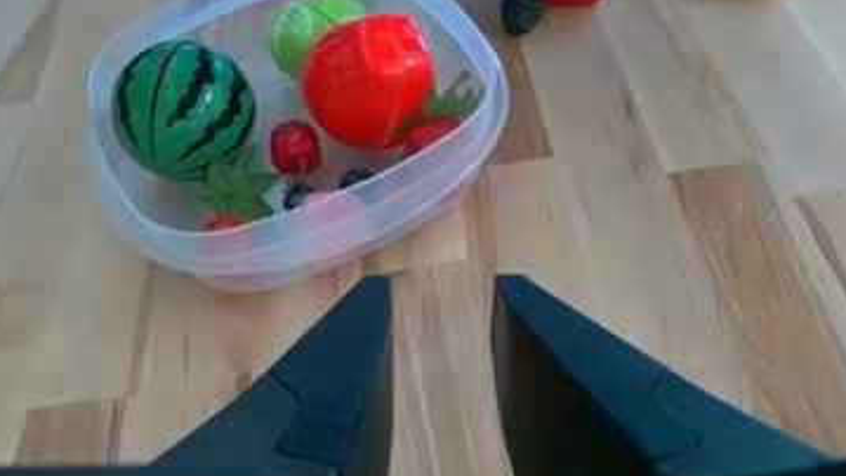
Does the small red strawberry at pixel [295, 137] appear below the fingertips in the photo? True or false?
False.
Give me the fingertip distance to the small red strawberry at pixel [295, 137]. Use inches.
Approximately 8.8 in.
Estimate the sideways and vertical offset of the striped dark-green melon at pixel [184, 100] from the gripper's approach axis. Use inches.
It's 3.5 in to the left and 0.8 in down in the gripper's frame.
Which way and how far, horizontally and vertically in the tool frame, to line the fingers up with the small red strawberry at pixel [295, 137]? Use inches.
The alignment correction needed for the small red strawberry at pixel [295, 137] in gripper coordinates is 1.9 in to the left and 1.6 in down.
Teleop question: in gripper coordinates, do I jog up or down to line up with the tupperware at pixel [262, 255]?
In gripper coordinates, pointing straight at the tupperware at pixel [262, 255] requires the gripper to move down.
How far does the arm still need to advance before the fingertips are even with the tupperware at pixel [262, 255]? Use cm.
Roughly 15.1 cm.
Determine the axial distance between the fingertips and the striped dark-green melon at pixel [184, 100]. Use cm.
19.9 cm forward.
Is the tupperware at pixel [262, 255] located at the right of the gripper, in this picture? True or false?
false
